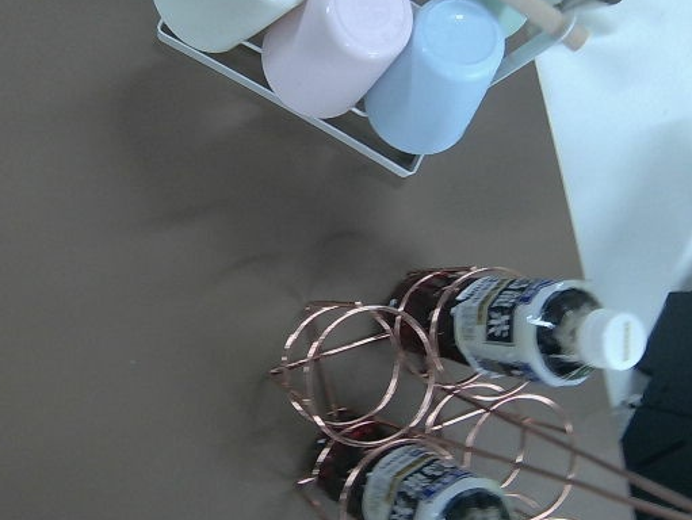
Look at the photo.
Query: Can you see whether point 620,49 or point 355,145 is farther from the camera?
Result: point 620,49
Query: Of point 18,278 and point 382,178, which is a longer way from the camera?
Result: point 382,178
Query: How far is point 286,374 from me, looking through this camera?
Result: roughly 479mm
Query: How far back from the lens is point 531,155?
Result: roughly 544mm
